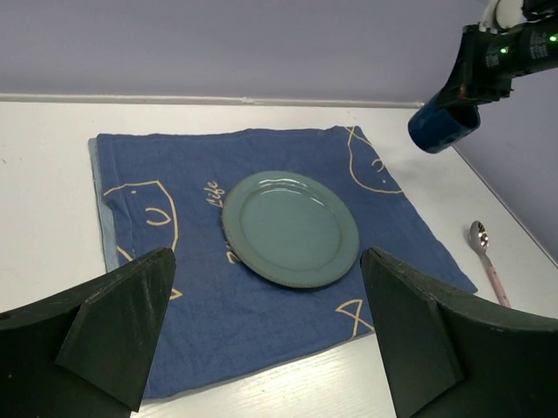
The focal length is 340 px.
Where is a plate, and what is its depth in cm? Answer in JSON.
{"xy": [289, 228], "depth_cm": 53.3}
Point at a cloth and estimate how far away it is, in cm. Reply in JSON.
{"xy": [233, 324], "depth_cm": 41.7}
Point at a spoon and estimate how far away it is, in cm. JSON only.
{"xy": [477, 232], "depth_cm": 63.7}
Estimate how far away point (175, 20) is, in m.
0.572
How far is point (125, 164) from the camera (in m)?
0.527
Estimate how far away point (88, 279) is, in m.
0.411
